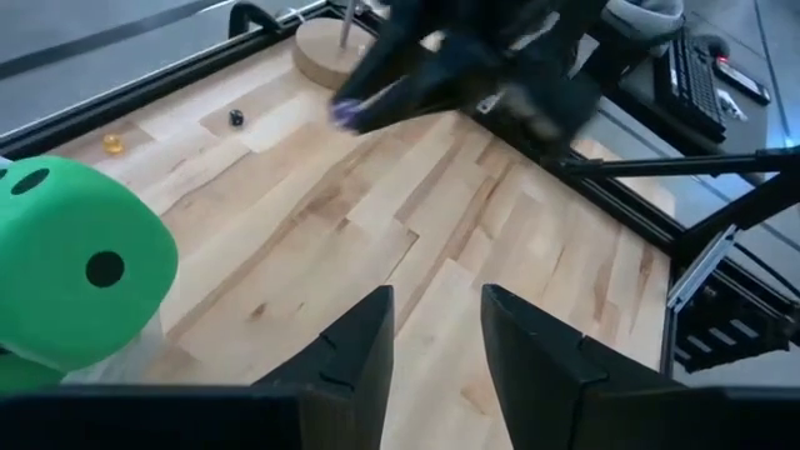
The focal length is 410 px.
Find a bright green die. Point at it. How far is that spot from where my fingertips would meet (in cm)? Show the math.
Where the fingertips would meet: at (441, 299), depth ≈ 11.0 cm
Bright green die: at (88, 244), depth ≈ 17.8 cm
Ahead = object depth - fingertip depth = 17.8 - 11.0 = 6.8 cm
Right of the fingertips ≈ -15.0 cm
Down from the fingertips ≈ -1.2 cm
Distance = sqrt(ahead^2 + right^2 + down^2) = sqrt(6.8^2 + (-15.0)^2 + (-1.2)^2) = 16.5 cm
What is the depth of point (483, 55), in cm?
20.4
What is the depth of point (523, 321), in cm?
8.1
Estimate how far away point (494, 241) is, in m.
0.563
